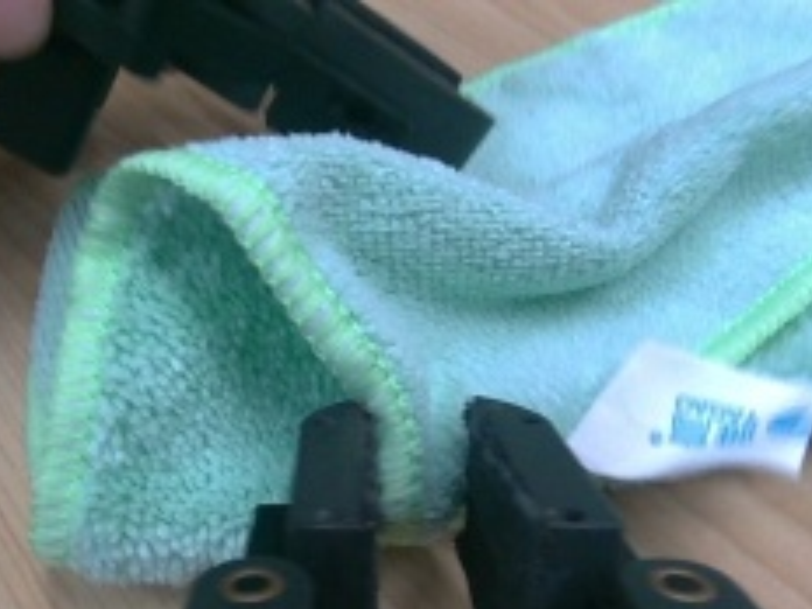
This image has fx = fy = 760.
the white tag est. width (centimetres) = 1.5
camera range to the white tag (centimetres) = 9.9
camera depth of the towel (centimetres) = 14.8
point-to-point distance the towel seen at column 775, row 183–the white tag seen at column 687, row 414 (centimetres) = 7.7
